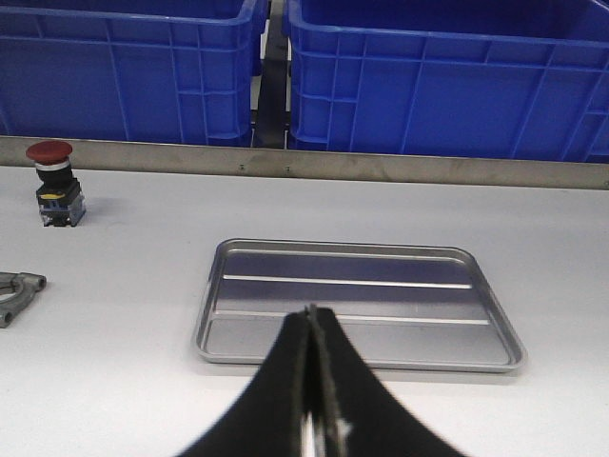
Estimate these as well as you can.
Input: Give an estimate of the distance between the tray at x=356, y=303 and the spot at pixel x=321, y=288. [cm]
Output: 3.2 cm
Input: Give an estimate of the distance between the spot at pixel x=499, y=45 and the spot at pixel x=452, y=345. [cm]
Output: 32.2 cm
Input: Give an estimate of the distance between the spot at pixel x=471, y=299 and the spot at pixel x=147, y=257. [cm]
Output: 28.4 cm
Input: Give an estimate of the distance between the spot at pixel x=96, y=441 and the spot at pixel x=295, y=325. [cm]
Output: 22.7 cm
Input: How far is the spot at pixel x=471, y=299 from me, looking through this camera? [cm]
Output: 39.3 cm
